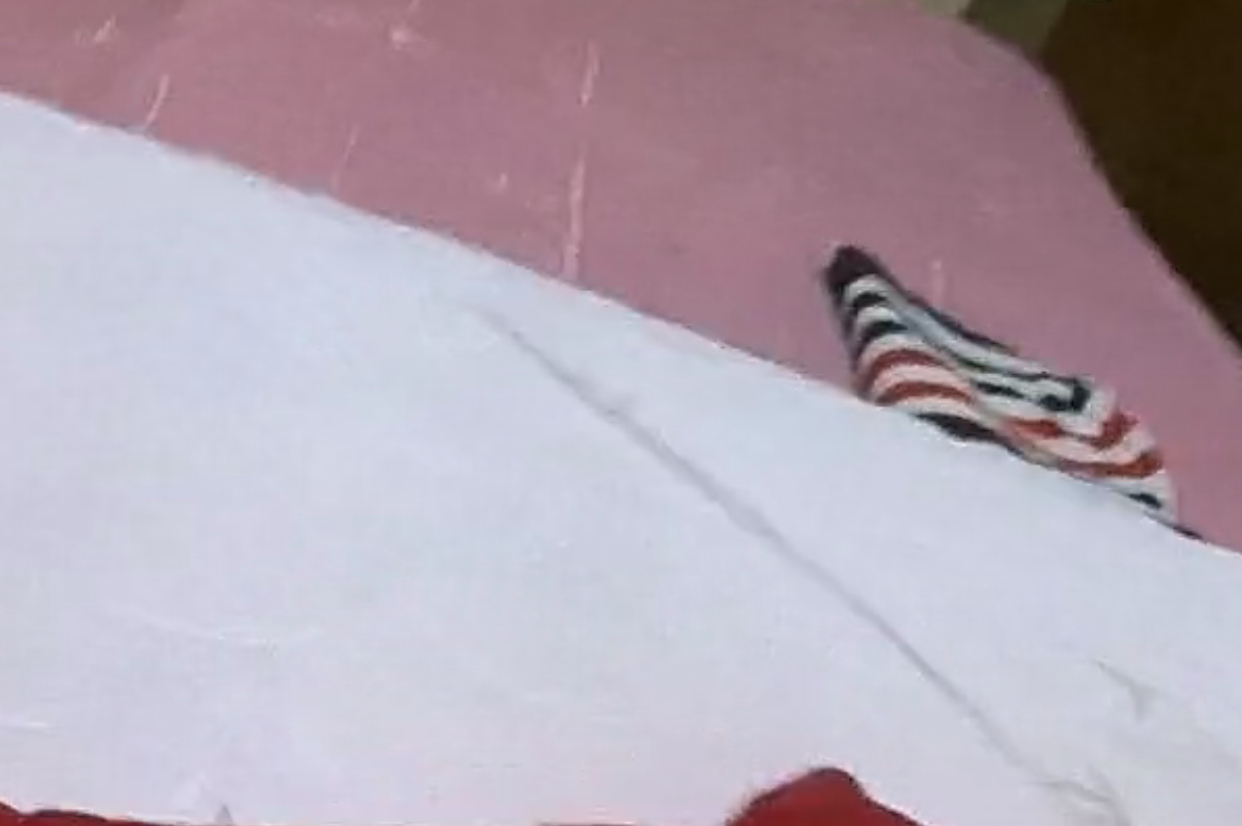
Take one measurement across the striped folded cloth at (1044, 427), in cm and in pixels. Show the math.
Real size ≈ 26.5 cm
Opposite edges: (827, 303), (1177, 503)
Size in the image = √((1177 - 827)² + (503 - 303)²) = 403 px
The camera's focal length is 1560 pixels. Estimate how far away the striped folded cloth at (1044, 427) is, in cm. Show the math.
Distance from the camera = focal length · real size / size in the image = 1560 · 26.5 / 403 = 102.6 cm
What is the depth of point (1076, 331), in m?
1.155
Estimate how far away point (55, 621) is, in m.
0.234
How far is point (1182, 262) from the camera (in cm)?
313.1
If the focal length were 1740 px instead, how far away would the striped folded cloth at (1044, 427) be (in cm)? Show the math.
Distance from the camera = focal length · real size / size in the image = 1740 · 26.5 / 403 = 114.4 cm
